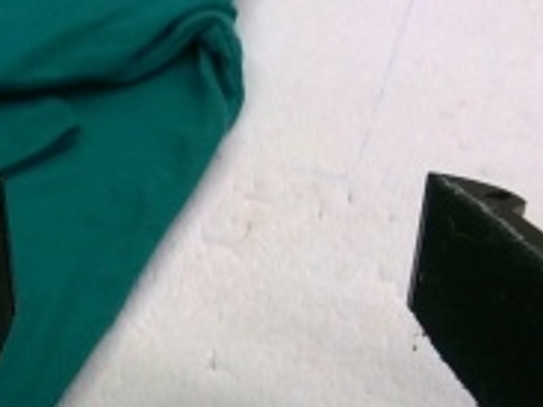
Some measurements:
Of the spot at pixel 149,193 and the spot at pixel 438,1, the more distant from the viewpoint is the spot at pixel 438,1.
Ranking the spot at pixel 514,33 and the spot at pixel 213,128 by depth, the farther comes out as the spot at pixel 514,33.
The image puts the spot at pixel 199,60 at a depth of 221mm.
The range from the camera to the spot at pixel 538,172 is 192mm.
